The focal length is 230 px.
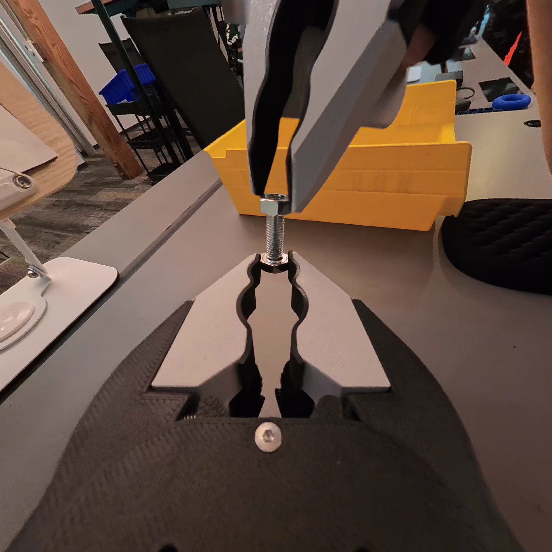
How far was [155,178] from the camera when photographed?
227.9 centimetres

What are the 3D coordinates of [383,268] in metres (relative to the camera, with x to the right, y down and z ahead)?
(0.116, -0.009, 0.250)

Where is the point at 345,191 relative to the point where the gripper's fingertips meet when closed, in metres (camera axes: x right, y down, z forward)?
(0.080, -0.083, 0.114)

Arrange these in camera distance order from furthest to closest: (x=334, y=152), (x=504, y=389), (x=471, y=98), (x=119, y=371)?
1. (x=471, y=98)
2. (x=504, y=389)
3. (x=334, y=152)
4. (x=119, y=371)

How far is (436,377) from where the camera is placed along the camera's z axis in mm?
172

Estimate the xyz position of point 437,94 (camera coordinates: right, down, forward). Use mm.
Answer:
(224, -252, 322)

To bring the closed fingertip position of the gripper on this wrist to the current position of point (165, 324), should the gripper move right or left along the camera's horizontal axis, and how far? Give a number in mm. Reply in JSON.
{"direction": "left", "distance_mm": 40}

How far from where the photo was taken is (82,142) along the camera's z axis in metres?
3.591

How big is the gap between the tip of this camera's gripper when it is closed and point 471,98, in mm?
835

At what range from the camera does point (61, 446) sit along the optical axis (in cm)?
18.3

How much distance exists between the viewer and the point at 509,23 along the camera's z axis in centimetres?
121.7

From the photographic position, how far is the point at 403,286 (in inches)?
9.04

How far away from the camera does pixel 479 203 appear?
263 millimetres

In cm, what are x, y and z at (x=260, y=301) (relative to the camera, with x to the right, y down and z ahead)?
(-1.6, 2.7, 24.7)

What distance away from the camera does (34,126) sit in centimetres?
22.6

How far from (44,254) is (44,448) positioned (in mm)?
2362

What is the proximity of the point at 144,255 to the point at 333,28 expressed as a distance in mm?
344

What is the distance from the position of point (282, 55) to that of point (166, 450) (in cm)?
14.3

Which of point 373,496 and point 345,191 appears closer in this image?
point 373,496

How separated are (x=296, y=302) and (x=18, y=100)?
328mm

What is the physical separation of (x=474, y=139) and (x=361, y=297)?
409mm

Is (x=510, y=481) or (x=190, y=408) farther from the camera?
(x=510, y=481)

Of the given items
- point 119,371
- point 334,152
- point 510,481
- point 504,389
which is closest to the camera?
point 119,371

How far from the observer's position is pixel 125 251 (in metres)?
0.356

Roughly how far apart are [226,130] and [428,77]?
29.54 inches

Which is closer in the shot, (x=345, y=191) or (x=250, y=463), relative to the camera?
(x=250, y=463)

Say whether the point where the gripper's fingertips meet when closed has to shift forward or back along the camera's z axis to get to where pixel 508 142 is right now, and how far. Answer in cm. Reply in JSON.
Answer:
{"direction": "forward", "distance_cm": 22.5}
